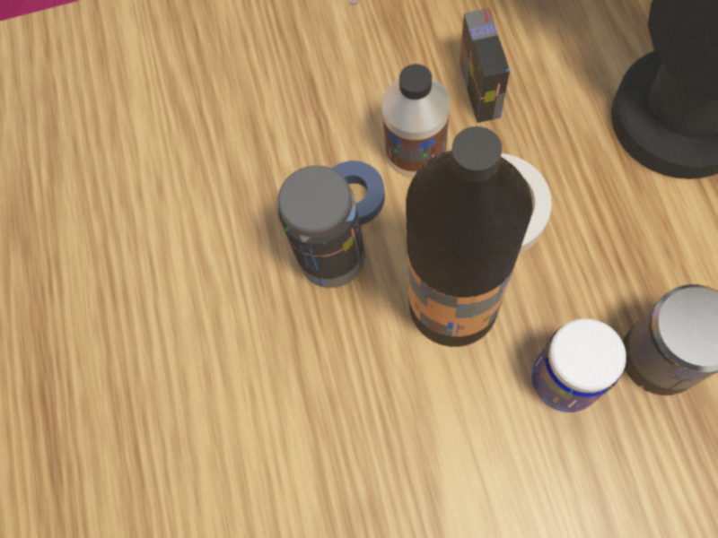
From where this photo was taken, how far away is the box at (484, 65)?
Around 28.7 inches.
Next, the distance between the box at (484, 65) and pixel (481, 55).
Around 0.5 inches.
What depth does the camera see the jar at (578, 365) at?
Around 23.9 inches.
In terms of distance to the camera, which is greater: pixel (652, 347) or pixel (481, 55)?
Pixel (481, 55).
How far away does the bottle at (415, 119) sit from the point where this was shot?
Around 27.4 inches.
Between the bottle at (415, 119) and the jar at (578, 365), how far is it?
Around 10.5 inches.
